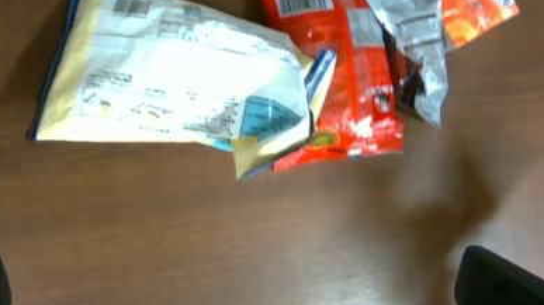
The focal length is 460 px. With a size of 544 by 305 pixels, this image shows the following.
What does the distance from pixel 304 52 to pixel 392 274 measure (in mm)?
221

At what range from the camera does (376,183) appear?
42.2cm

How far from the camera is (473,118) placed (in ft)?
1.479

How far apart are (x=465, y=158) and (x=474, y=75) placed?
0.262 ft

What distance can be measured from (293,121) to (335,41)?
8.6cm

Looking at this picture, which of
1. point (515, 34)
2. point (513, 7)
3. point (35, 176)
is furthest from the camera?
point (515, 34)

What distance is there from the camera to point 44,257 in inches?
13.27

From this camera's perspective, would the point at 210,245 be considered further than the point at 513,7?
No

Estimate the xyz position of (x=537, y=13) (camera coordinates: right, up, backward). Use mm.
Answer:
(267, 140, -467)

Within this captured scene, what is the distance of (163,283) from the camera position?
36.8cm

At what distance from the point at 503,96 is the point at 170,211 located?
0.338 m

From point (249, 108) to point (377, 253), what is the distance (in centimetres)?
19.3

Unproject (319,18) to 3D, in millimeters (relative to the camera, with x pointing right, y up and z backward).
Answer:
(37, 105, -356)

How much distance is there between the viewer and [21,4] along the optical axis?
1.039ft

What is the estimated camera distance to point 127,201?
1.160ft

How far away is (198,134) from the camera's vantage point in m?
0.323

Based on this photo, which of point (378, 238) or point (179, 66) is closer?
point (179, 66)

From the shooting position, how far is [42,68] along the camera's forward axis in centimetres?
32.5

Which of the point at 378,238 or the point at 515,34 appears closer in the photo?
the point at 378,238

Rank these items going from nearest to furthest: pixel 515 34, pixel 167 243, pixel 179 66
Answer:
1. pixel 179 66
2. pixel 167 243
3. pixel 515 34

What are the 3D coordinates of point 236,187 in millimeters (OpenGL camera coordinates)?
(-30, -29, -381)

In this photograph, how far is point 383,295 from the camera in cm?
43.3

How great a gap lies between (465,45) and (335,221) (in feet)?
0.689
